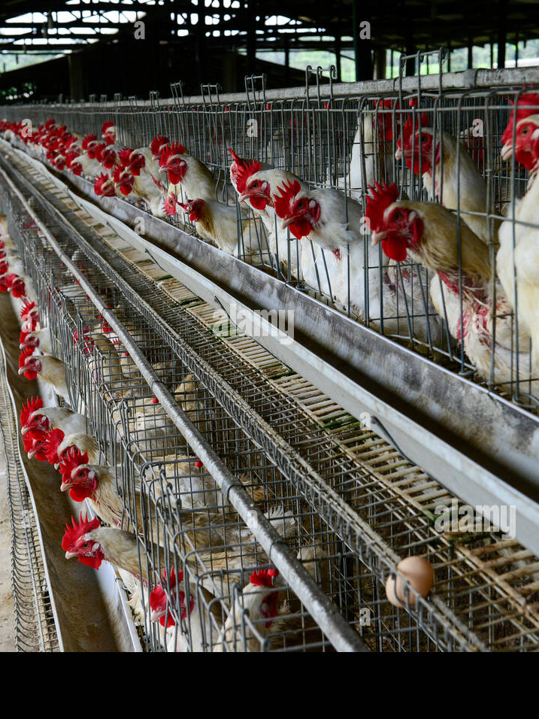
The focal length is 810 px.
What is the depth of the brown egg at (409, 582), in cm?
106.6
